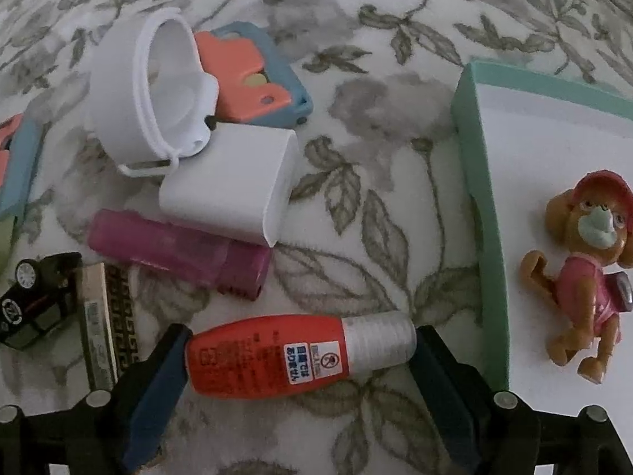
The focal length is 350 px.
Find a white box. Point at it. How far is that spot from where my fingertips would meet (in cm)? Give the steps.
Where the fingertips would meet: pixel (300, 330), depth ≈ 12.9 cm
White box: pixel (230, 188), depth ≈ 11.7 cm
Ahead = object depth - fingertip depth = 11.7 - 12.9 = -1.2 cm
Right of the fingertips ≈ -2.4 cm
Down from the fingertips ≈ -5.2 cm
Straight-line distance = √(ahead² + right² + down²) = √((-1.2)² + (-2.4)² + (-5.2)²) = 5.9 cm
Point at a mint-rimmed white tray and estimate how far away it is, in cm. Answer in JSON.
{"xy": [483, 204], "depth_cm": 11.6}
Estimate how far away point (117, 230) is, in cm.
13.3
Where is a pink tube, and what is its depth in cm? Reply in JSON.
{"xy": [179, 250], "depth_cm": 12.9}
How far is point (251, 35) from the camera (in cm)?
15.4
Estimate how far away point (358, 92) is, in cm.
15.9
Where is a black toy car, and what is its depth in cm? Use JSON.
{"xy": [26, 301], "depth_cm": 10.6}
